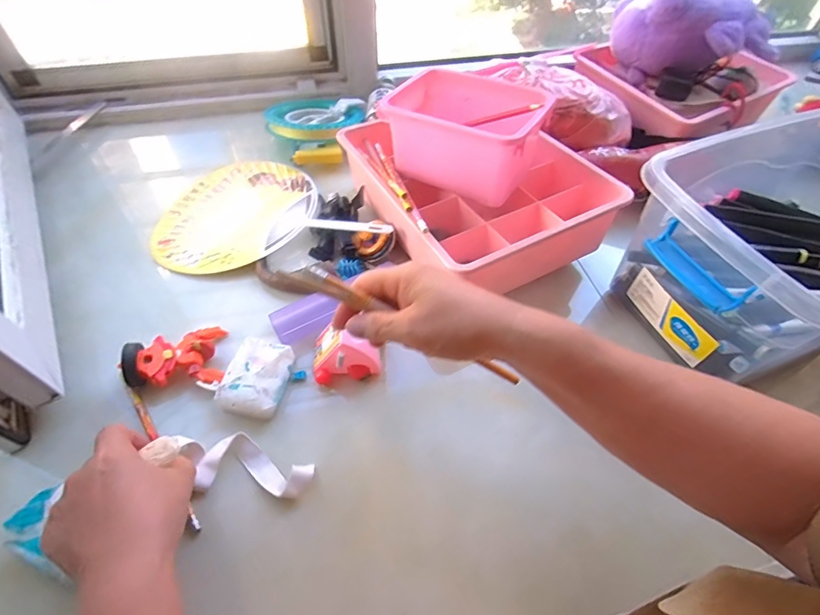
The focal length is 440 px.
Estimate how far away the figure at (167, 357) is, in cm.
43.0
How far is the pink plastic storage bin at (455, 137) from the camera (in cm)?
50.8
